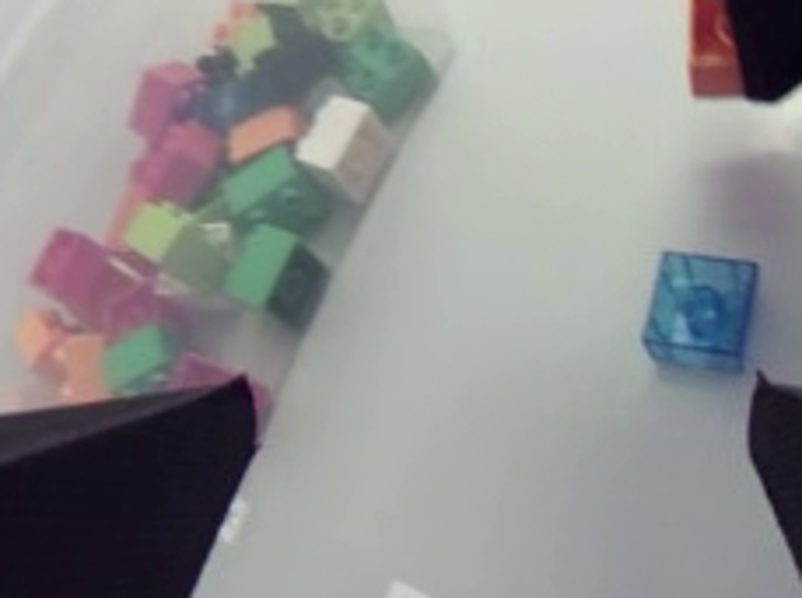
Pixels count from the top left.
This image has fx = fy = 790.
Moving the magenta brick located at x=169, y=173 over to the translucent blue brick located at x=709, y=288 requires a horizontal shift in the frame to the right.
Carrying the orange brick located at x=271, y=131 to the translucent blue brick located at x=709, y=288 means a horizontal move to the right in the frame.
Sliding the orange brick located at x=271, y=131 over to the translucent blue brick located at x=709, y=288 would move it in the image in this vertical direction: down.
